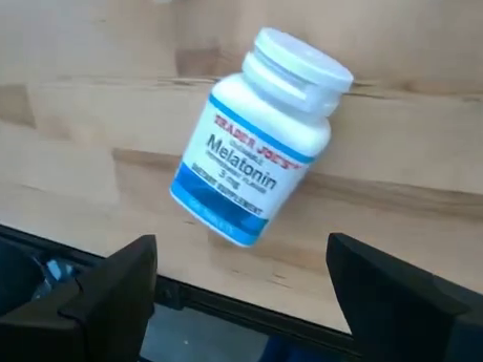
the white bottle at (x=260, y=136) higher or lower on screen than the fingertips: Higher.
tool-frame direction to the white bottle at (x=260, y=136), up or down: Up.
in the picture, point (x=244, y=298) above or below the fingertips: Below.
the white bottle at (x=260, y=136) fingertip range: 4 centimetres.
